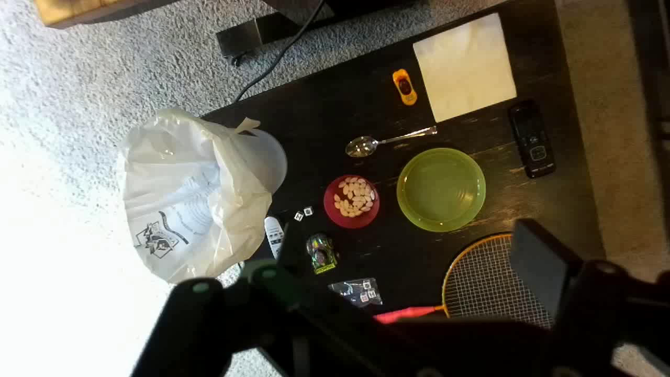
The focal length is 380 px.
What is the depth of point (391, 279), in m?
0.911
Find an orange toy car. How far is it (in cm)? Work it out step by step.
Location: (404, 88)
Endpoints: (397, 70), (412, 104)
Span in pixels = √((412 − 397)² + (104 − 70)²) = 37 px
Actual span ≈ 7.5 cm
Distance = focal length × actual span / span in pixels = 380 × 7.5 / 37 = 77.0 cm
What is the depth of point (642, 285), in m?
0.115
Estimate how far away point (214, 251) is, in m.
0.591
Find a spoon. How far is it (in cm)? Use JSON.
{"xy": [363, 146], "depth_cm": 83.5}
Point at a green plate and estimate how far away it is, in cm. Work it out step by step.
Location: (441, 189)
Endpoints: (396, 190), (486, 190)
Span in pixels = 486 − 396 = 90 px
Actual span ≈ 18.7 cm
Distance = focal length × actual span / span in pixels = 380 × 18.7 / 90 = 79.0 cm
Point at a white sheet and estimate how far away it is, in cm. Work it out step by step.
Location: (465, 68)
Endpoints: (423, 81), (507, 54)
Span in pixels = √((507 − 423)² + (81 − 54)²) = 88 px
Actual span ≈ 16.8 cm
Distance = focal length × actual span / span in pixels = 380 × 16.8 / 88 = 72.5 cm
